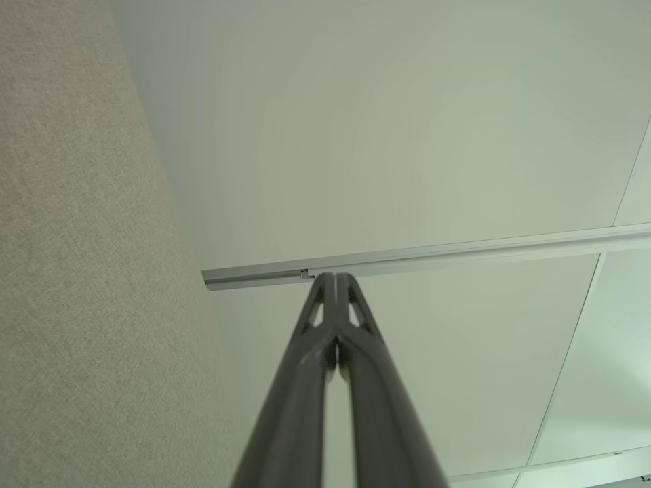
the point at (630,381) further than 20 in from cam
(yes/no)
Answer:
Yes.
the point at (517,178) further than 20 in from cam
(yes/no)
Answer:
Yes.
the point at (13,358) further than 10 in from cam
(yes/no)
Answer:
No.
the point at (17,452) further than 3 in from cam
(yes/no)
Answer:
Yes.
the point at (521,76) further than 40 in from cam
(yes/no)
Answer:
No.
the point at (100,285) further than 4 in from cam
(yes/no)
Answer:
Yes.
